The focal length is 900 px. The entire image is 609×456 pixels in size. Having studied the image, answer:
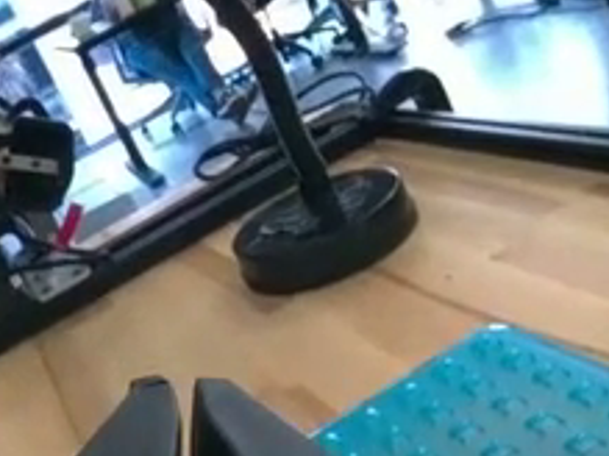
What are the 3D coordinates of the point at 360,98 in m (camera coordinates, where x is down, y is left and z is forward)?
(-0.119, -0.046, 0.880)

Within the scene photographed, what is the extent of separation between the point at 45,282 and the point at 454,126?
354 mm

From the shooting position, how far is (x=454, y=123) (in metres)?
0.747

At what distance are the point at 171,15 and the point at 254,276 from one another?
3.903 metres

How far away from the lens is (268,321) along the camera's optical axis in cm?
58.6

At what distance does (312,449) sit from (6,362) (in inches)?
25.94

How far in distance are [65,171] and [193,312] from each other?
0.136 m

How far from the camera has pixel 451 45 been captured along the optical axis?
4688 millimetres

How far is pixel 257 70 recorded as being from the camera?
62.8cm

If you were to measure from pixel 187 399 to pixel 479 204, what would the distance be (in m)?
0.234

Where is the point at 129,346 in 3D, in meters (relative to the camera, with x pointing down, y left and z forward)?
(0.084, 0.125, 0.634)

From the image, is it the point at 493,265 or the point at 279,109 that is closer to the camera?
the point at 493,265

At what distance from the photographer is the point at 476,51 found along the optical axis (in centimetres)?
447.7

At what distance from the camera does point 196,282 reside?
0.698 meters

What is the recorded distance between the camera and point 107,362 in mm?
621

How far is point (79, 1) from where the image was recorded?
421.4 cm

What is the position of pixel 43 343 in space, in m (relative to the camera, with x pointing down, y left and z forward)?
(0.092, 0.210, 0.703)

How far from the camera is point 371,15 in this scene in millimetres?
4624

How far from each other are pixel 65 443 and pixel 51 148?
0.193 m
